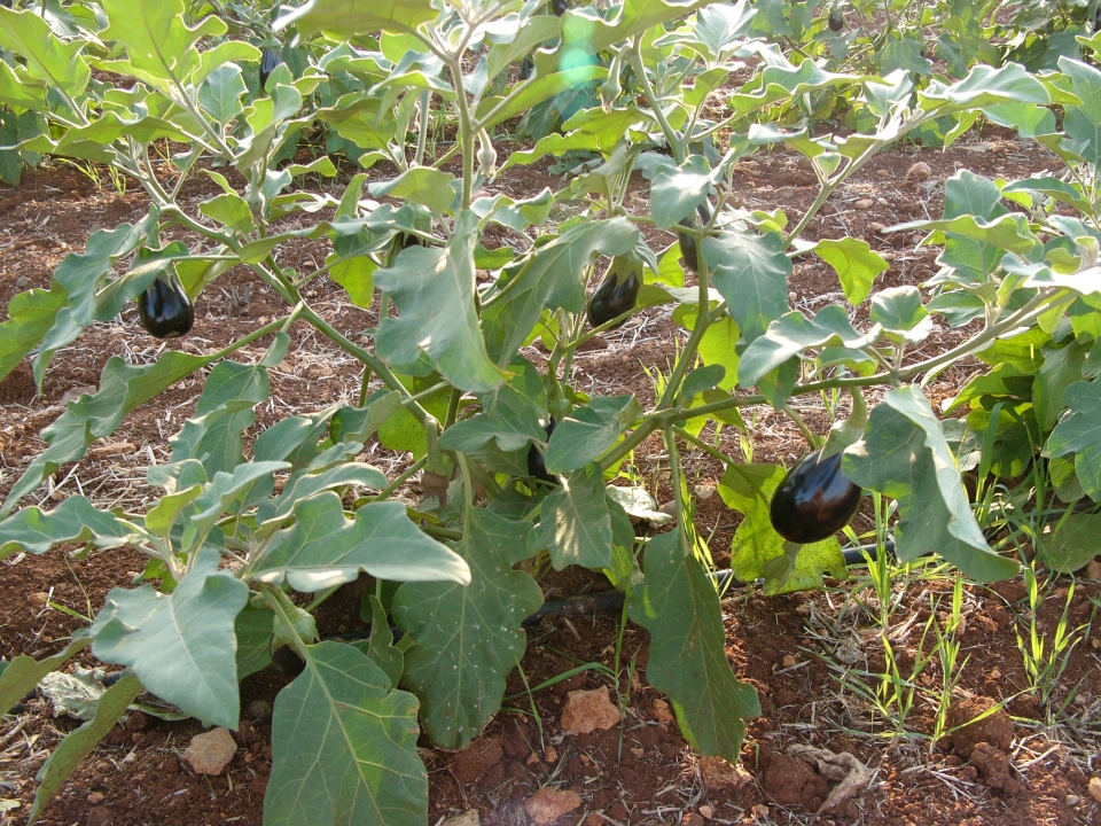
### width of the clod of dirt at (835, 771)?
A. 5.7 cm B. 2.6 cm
A. 5.7 cm

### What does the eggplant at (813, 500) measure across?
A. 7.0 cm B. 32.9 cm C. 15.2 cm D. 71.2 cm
A. 7.0 cm

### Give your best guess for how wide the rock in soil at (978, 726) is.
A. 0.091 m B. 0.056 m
B. 0.056 m

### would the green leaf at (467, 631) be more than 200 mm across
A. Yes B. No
B. No

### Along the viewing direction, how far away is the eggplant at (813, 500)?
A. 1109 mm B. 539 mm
A. 1109 mm

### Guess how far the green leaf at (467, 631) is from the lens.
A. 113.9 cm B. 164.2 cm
A. 113.9 cm

